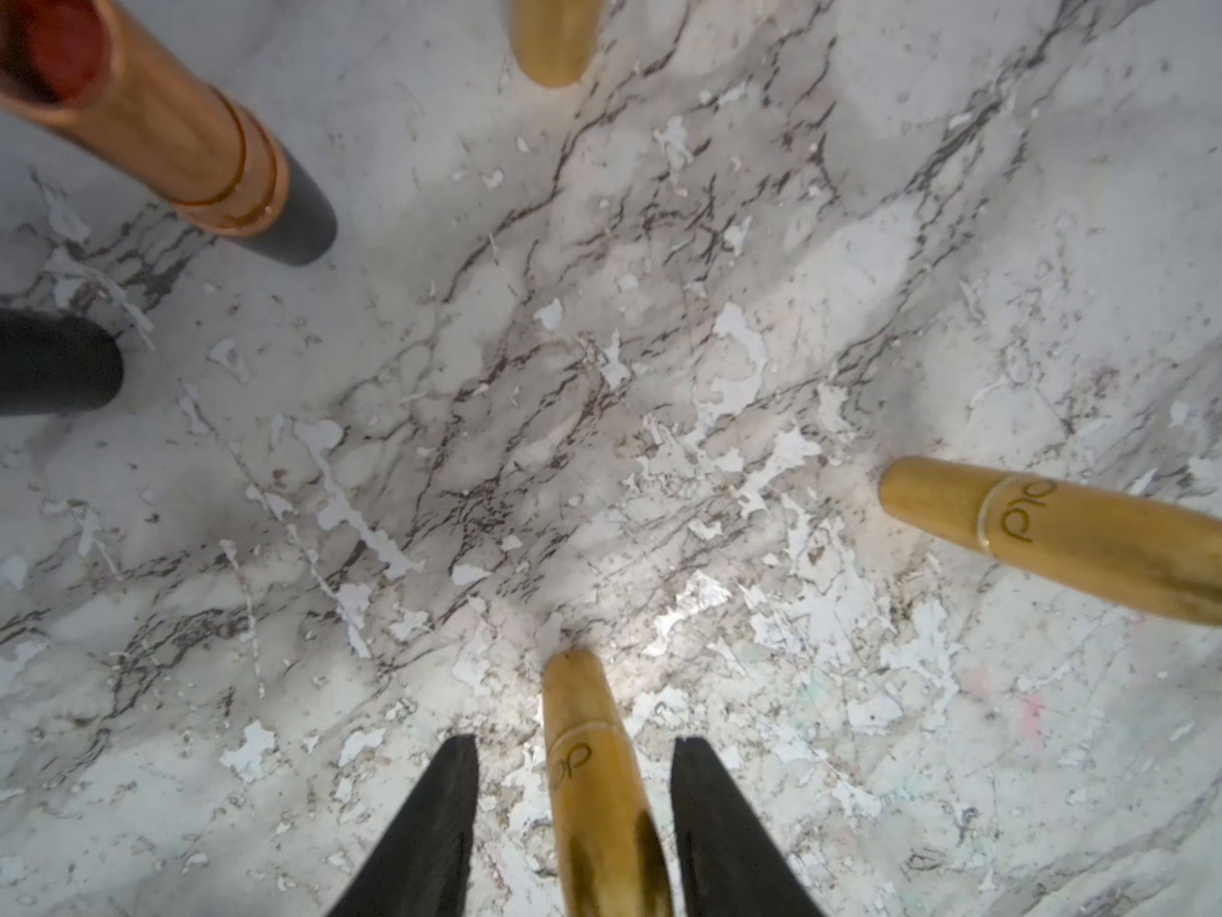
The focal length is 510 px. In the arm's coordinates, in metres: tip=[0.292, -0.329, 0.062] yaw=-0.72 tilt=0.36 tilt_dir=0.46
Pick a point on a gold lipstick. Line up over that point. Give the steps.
Gold lipstick: at (596, 793)
Going straight down, the gripper lands at: (557, 691)
Error right in the picture ≈ 0.005 m
Error up in the picture ≈ -0.005 m
Picture right, in the arm's axes = (cos(yaw), sin(yaw)) = (cos(-0.72), sin(-0.72)) = (0.752, -0.659)
Picture up, in the arm's axes = (-sin(yaw), cos(yaw)) = (0.659, 0.752)
Move = error right × picture right + error up × picture up = 0.005 × (0.752, -0.659) + (-0.005) × (0.659, 0.752) = (0.000, -0.007) m
Goal = tip + move = (0.292, -0.329) + (0.000, -0.007) = (0.292, -0.336) m
Length of the move = √(0.000² + (-0.007)²) = 0.007 m
Lined up to begin with (within 0.02 m)? 0.007 < 0.02, so yes
